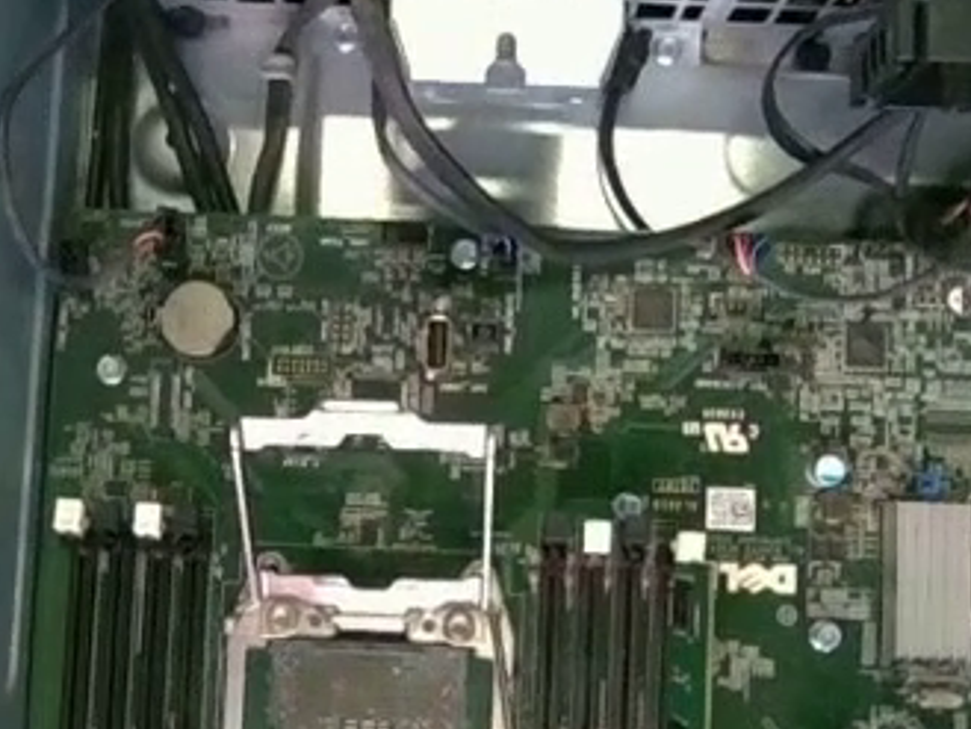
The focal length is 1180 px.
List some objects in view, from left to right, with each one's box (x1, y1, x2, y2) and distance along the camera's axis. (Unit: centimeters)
black cable: [596, 30, 652, 233]; 32.5 cm
black cable: [759, 3, 888, 192]; 30.9 cm

